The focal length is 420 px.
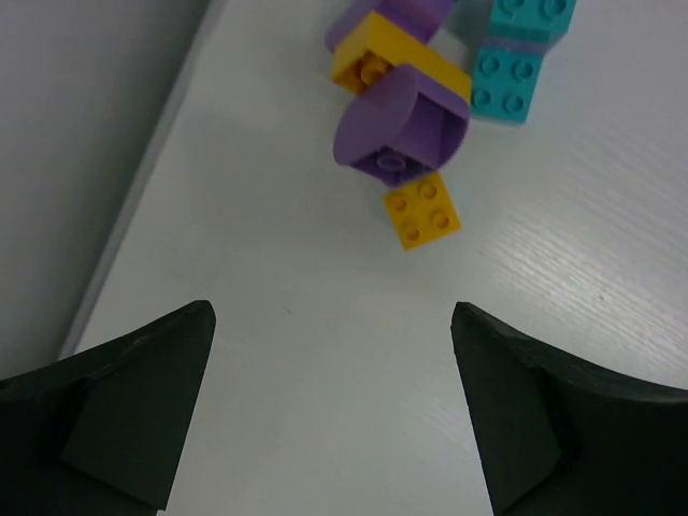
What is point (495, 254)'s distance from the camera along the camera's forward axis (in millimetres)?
246

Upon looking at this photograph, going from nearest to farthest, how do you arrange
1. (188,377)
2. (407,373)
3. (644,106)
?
(188,377) < (644,106) < (407,373)

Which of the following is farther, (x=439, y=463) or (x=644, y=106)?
(x=439, y=463)

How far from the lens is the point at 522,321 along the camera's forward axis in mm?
249

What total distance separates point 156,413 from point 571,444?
0.095 metres

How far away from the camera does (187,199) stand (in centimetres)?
28.2

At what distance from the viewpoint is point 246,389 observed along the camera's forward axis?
30.1cm

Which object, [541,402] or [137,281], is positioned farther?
[137,281]

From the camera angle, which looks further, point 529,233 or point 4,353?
point 4,353

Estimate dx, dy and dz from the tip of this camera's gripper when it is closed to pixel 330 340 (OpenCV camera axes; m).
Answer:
(-0.005, 0.034, 0.130)

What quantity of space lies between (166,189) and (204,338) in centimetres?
17.6

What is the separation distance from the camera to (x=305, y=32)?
24.4cm

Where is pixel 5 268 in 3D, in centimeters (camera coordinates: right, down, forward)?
(-26.4, 0.3, 32.2)

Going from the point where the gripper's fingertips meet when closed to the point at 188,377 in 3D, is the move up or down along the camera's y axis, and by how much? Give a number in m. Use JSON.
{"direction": "down", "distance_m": 0.018}

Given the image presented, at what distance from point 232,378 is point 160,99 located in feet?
0.780

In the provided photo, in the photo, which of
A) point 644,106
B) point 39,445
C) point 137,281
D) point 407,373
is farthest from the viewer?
point 137,281

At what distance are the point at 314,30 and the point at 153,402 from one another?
22.2cm

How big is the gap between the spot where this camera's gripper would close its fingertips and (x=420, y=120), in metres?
0.092

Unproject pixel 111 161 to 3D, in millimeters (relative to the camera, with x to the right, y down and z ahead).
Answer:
(-196, -85, 345)

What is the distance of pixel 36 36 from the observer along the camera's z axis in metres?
0.243

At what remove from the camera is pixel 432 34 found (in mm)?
191

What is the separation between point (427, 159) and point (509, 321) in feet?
0.398

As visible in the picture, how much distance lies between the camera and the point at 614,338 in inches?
9.44

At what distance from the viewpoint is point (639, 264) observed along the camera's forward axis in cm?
23.0

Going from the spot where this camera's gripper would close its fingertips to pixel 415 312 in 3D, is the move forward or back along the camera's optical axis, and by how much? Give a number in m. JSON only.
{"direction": "forward", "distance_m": 0.113}

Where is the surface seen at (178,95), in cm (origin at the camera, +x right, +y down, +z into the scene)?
(-11.0, -11.1, 27.4)

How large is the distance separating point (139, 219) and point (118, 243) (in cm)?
2.9
